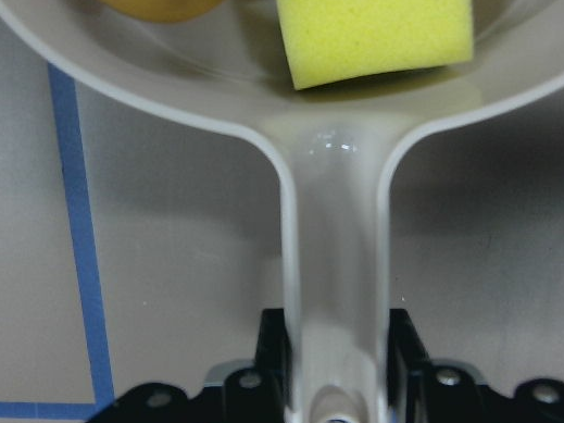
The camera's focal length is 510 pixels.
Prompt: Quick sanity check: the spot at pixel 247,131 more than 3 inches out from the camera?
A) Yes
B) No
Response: A

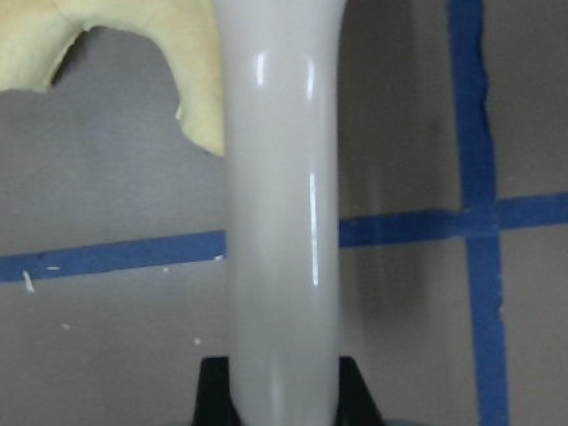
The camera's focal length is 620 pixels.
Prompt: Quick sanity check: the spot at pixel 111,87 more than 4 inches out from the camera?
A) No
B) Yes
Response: B

